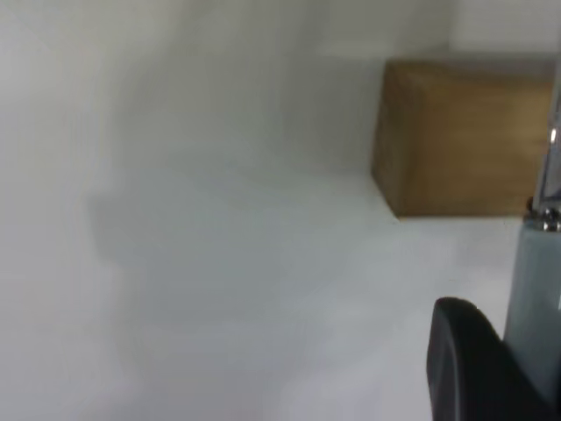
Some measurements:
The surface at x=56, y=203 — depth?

31.5 centimetres.

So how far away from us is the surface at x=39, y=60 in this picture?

27.9 centimetres.

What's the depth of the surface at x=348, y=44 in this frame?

28.6 centimetres.

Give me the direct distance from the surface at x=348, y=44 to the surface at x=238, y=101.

6.6 centimetres.

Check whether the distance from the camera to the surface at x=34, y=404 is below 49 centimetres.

Yes.

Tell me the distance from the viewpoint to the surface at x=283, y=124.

30.2 centimetres.

